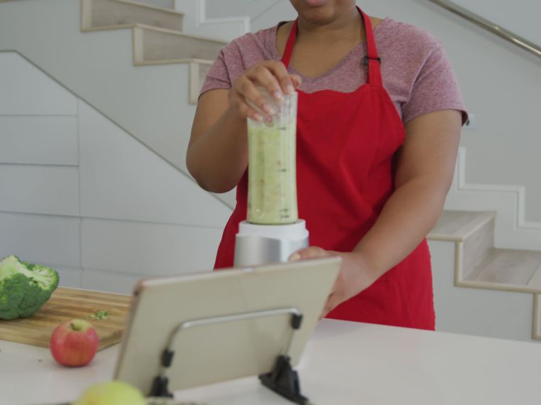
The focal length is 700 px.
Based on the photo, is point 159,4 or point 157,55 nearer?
point 157,55

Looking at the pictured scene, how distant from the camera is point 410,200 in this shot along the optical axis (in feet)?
4.02

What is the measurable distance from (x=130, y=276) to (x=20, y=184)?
741mm

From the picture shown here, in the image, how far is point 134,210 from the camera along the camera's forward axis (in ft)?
9.98

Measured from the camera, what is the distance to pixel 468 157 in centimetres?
372

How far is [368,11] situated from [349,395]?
3276 millimetres

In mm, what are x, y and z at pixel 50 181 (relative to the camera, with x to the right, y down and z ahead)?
(-1029, -98, 3241)

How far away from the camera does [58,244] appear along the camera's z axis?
325cm

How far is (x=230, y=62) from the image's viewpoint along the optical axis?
4.51 feet

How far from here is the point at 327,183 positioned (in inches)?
51.7

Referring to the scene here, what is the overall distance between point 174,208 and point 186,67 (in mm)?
590

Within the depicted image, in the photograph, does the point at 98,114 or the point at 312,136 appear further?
the point at 98,114

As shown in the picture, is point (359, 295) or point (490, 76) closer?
point (359, 295)

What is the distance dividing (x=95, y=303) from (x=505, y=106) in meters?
2.88

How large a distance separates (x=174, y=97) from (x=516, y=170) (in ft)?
5.97

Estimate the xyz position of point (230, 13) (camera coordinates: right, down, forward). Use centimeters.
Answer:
(-23, -110, 408)

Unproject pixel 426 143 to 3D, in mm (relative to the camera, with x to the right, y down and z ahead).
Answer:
(276, -104, 1264)

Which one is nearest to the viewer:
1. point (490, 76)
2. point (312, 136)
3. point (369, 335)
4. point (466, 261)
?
point (369, 335)

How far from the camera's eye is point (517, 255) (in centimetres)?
346

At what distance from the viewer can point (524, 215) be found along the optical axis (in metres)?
3.63

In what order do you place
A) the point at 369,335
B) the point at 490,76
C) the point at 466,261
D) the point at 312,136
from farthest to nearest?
the point at 490,76 → the point at 466,261 → the point at 312,136 → the point at 369,335

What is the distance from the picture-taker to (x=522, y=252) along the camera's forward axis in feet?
11.6

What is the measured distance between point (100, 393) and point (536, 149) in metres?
3.41
